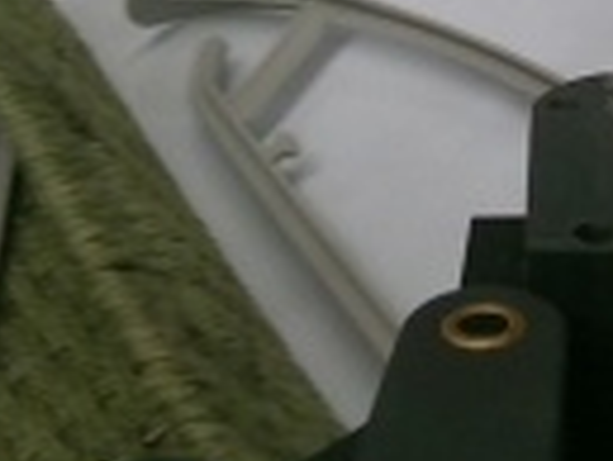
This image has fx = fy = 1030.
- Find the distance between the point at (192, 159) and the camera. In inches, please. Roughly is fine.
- 14 inches or so.
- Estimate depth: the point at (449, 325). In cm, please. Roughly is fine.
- Roughly 7 centimeters from the viewpoint.
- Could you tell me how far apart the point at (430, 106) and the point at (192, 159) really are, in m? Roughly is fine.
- ~0.08 meters
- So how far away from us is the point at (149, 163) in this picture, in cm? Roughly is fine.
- Maybe 32 centimeters.
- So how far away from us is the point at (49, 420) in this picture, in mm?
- It's 321 millimeters away.
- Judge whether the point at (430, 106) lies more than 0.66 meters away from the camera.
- No
